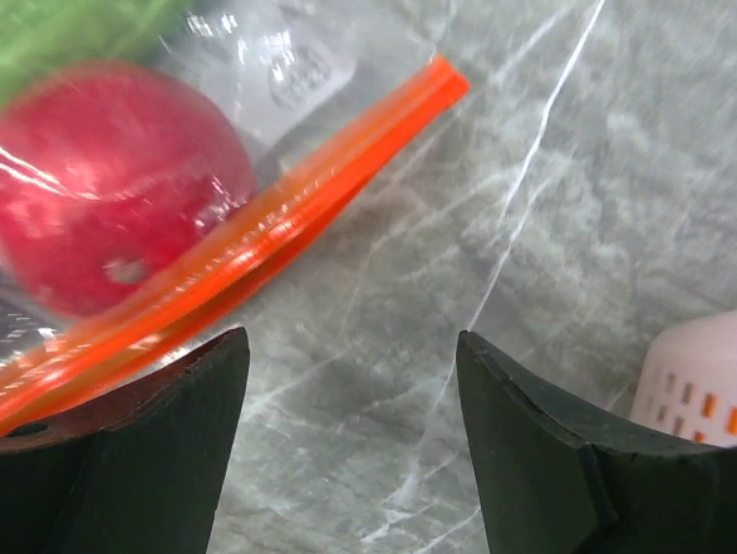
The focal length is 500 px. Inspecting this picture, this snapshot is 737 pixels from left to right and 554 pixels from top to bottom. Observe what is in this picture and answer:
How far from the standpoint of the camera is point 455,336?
0.19 m

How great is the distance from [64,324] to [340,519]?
130 mm

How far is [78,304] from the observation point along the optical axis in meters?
0.18

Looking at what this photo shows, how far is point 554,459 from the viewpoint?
7.0 centimetres

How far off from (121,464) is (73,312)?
0.13 meters

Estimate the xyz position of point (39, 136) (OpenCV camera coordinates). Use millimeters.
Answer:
(-115, -49, 172)

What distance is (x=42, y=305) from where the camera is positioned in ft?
0.59

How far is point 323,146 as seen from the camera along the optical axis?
0.18 meters

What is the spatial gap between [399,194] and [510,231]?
0.04 metres

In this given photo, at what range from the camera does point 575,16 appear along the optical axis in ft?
0.60

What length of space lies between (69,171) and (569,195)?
0.597 ft

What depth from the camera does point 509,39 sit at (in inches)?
7.23

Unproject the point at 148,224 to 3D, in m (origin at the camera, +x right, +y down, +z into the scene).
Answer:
(-0.079, -0.019, 0.176)

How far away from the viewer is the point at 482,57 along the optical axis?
18.4cm

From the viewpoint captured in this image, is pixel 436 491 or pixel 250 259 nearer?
pixel 250 259

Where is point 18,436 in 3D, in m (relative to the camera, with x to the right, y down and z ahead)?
(-0.050, 0.023, 0.070)

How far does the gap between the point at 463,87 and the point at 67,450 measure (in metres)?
0.17

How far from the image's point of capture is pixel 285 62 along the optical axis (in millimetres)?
183

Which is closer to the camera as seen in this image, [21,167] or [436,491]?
[21,167]
